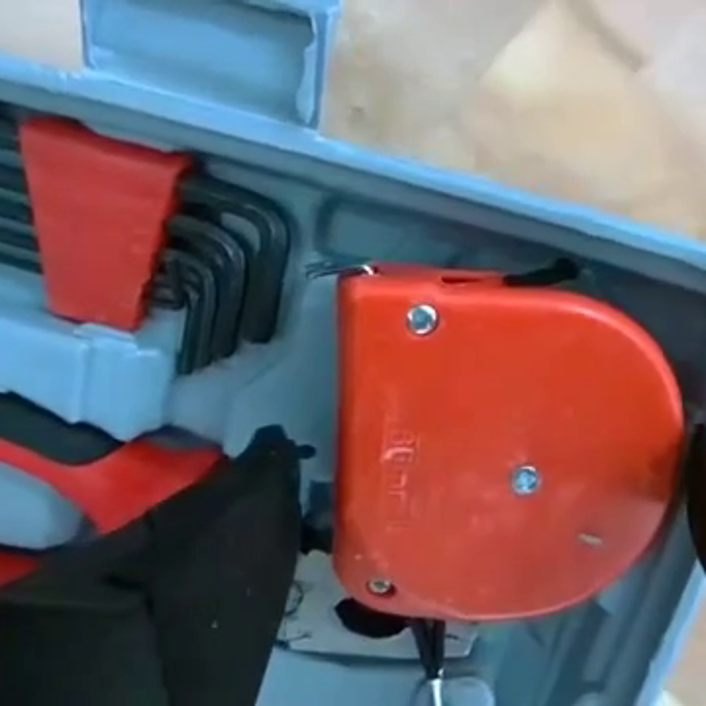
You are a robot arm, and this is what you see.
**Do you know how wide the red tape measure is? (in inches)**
2.1 in

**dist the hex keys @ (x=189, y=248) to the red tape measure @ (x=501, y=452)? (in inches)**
2.5 in

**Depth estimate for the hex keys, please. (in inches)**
4.3 in

